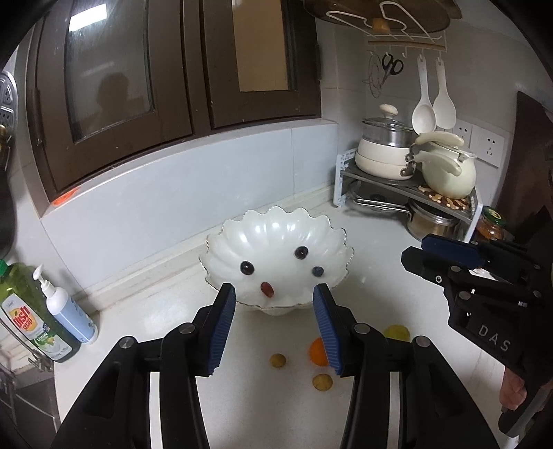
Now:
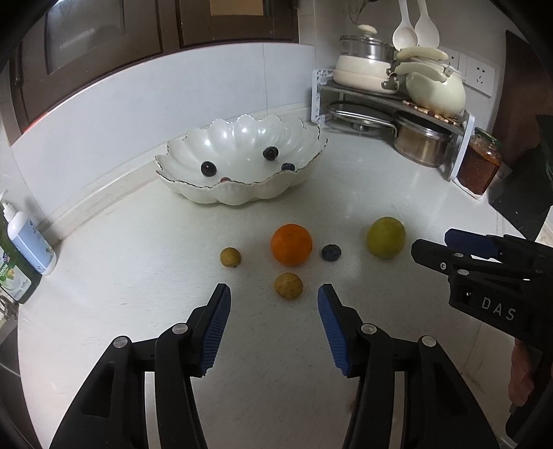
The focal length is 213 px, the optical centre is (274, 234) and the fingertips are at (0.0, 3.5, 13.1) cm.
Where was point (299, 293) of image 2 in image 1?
[330, 387]
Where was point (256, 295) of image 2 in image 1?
[298, 389]
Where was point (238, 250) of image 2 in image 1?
[284, 356]
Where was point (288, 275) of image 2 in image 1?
[322, 376]
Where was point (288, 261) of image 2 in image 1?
[322, 362]
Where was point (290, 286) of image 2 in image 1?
[325, 384]
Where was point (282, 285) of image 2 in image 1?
[318, 383]
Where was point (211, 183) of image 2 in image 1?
[250, 283]
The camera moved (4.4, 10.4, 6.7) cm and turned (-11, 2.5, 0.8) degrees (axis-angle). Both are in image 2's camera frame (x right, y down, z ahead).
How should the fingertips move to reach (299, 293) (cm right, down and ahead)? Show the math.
In image 1: (330, 387)
Lens distortion: too large to triangulate
Depth ≈ 19.9 cm
Right of the camera ≈ 2.4 cm
Down from the camera ≈ 5.7 cm
Offset = (right, down, depth) - fingertips = (2.4, 5.7, 19.9) - (0.0, 3.5, 13.1) = (2.4, 2.2, 6.8) cm
Between the fingers? no
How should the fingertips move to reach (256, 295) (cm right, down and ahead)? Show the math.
In image 1: (298, 389)
Lens distortion: too large to triangulate
Depth ≈ 21.4 cm
Right of the camera ≈ -1.8 cm
Down from the camera ≈ 6.3 cm
Offset = (right, down, depth) - fingertips = (-1.8, 6.3, 21.4) - (0.0, 3.5, 13.1) = (-1.8, 2.8, 8.3) cm
Between the fingers? no
